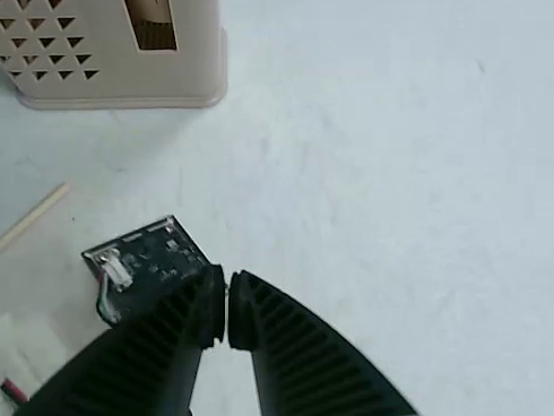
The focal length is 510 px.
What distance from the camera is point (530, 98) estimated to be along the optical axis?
36.1 centimetres

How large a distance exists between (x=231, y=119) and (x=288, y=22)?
9.3 cm

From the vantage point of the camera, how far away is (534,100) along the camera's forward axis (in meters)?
0.360

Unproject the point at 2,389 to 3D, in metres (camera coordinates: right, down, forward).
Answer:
(-0.150, 0.099, 0.272)

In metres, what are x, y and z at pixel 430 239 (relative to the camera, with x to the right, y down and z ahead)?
(0.094, 0.019, 0.318)

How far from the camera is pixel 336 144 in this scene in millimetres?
342

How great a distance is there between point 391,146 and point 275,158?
78 millimetres

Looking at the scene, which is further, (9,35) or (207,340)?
(9,35)

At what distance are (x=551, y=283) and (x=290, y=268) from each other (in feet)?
0.510

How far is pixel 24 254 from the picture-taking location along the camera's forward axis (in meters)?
0.304

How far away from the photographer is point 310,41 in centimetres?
37.4

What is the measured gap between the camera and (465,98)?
35.9 cm

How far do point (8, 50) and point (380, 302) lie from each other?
0.849ft

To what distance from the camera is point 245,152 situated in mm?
337

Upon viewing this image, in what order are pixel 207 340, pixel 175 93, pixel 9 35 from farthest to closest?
pixel 175 93 → pixel 9 35 → pixel 207 340

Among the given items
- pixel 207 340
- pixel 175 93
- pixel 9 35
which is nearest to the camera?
pixel 207 340

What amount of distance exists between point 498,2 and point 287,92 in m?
0.177

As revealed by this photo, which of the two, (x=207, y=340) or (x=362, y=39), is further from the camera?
(x=362, y=39)

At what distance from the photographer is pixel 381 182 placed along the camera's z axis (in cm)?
33.2

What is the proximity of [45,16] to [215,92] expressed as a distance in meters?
0.112

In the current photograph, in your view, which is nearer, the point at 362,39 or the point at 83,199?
the point at 83,199

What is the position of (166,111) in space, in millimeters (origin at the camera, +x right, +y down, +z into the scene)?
(-75, -66, 347)

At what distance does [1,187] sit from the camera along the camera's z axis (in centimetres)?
32.1
